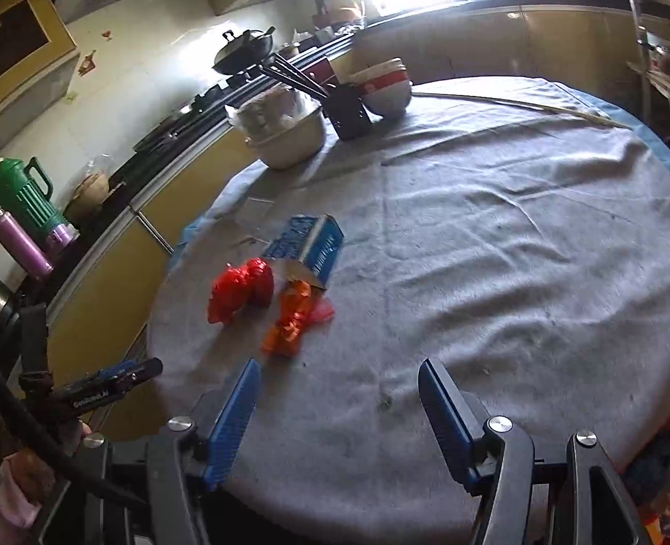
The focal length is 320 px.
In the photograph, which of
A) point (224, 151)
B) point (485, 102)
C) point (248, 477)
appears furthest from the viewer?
point (224, 151)

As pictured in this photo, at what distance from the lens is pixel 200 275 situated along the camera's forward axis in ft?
1.533

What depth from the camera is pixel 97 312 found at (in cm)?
53.8

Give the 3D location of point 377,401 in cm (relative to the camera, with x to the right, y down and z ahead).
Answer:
(3.1, 9.4, 21.6)

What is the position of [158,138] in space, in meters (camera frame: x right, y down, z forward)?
(-0.491, -0.375, 0.720)

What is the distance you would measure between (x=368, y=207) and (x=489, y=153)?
0.603 ft

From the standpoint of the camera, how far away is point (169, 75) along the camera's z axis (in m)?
1.096

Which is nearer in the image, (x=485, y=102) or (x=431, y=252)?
(x=431, y=252)

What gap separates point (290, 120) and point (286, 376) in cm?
46.9

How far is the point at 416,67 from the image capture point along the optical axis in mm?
1304

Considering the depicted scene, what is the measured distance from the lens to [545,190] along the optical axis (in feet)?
0.912

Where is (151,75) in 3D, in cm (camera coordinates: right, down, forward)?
(-81.4, -88.4, 102.7)

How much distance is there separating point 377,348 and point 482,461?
0.183 meters

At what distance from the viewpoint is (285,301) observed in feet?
0.981

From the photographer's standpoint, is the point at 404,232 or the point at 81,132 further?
the point at 81,132

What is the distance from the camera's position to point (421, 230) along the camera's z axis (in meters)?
0.322

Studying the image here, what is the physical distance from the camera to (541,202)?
27.1 cm

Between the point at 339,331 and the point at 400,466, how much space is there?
133 mm

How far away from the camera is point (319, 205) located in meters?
0.448

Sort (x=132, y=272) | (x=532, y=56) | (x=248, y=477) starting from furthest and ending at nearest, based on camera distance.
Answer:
(x=532, y=56) > (x=132, y=272) > (x=248, y=477)

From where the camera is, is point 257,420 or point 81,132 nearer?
point 257,420

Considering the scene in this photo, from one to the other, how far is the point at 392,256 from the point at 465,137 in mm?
252

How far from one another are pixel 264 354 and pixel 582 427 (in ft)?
0.911
